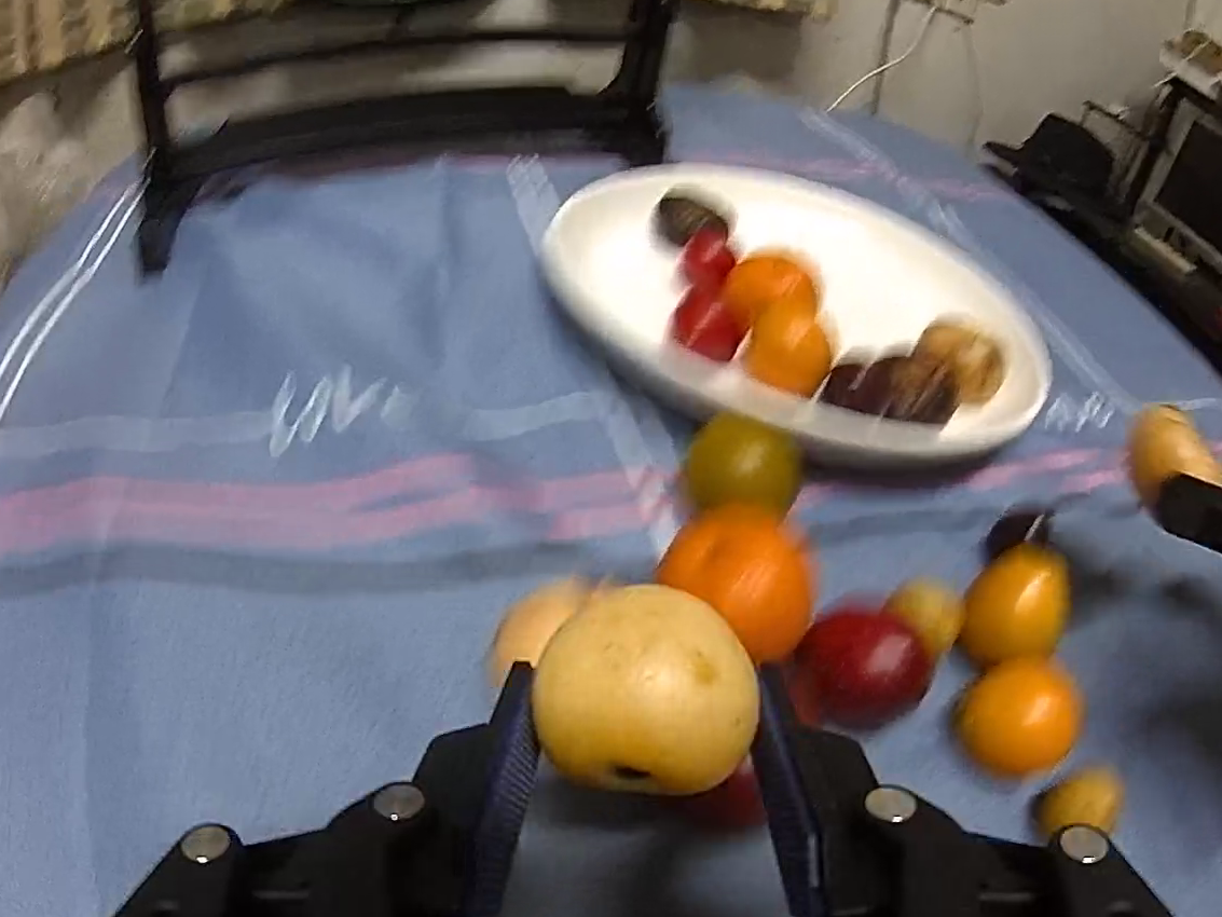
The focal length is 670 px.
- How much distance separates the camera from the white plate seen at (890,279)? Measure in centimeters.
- Approximately 36.0 centimeters
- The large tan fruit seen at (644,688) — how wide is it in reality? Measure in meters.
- Approximately 0.039 meters
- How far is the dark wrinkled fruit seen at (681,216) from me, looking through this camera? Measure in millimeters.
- Approximately 334 millimeters
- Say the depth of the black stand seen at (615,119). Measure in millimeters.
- Approximately 419 millimeters
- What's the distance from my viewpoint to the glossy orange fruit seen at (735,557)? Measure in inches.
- Approximately 6.8 inches
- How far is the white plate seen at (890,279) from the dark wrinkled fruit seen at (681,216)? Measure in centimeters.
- Approximately 13.2 centimeters
